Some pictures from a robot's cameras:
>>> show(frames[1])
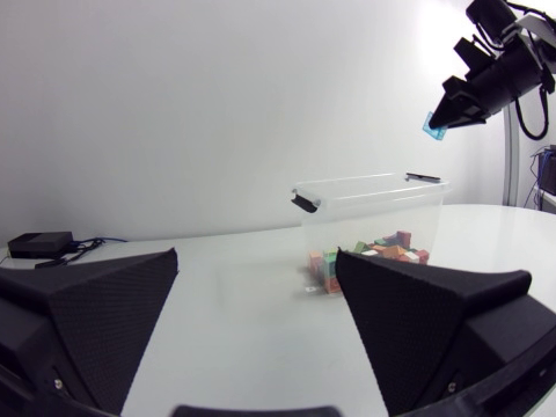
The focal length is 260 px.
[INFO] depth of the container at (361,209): 15.1 inches.
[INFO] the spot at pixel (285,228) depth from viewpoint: 32.2 inches.
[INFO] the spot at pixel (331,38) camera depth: 28.8 inches.
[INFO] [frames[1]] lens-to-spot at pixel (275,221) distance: 32.9 inches.
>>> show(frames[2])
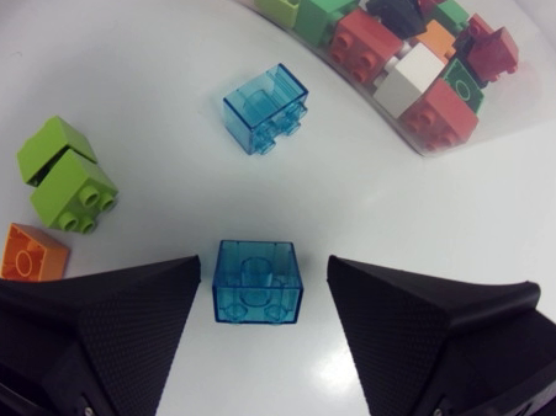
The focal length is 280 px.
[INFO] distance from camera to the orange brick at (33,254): 3.8 inches.
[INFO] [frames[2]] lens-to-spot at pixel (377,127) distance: 5.7 inches.
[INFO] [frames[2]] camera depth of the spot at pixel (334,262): 4.3 inches.
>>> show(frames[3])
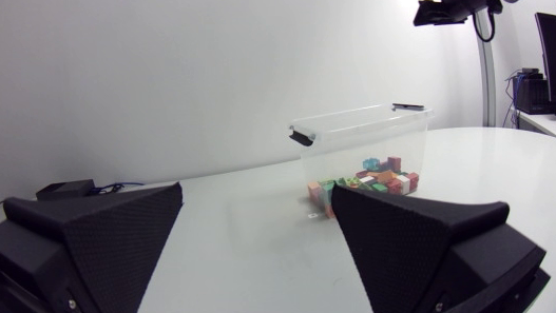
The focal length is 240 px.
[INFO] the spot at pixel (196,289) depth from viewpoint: 11.6 inches.
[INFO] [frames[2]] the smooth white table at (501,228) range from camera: 5.8 inches.
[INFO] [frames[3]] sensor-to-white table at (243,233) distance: 17.2 inches.
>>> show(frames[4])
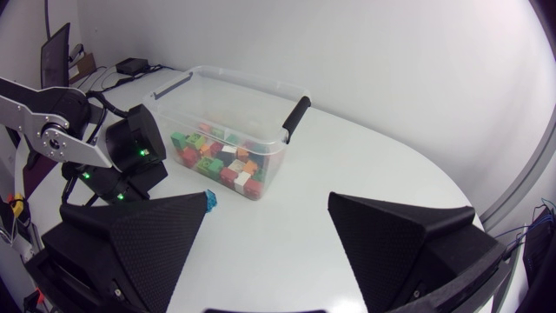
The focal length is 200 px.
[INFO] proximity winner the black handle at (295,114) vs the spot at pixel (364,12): The black handle at (295,114).
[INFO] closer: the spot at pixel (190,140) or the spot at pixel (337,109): The spot at pixel (190,140).
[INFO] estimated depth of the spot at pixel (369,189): 16.4 inches.
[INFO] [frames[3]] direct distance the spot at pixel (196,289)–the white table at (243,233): 6.2 inches.
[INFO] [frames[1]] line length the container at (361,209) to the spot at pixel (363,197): 0.9 inches.
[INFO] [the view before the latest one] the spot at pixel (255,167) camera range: 32.8 inches.
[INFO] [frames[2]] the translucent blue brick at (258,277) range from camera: 4.1 inches.
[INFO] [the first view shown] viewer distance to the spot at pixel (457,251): 20.7 inches.
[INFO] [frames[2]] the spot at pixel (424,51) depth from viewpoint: 3.5 inches.
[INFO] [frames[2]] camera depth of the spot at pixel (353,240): 5.3 inches.
